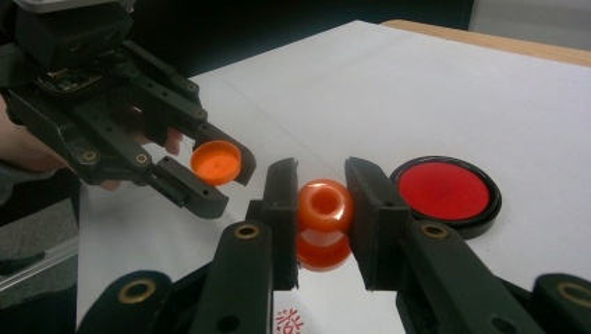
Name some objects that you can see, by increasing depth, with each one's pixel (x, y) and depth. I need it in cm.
1. red ink pad: [453, 192]; 19.8 cm
2. white paper sheet: [388, 98]; 33.1 cm

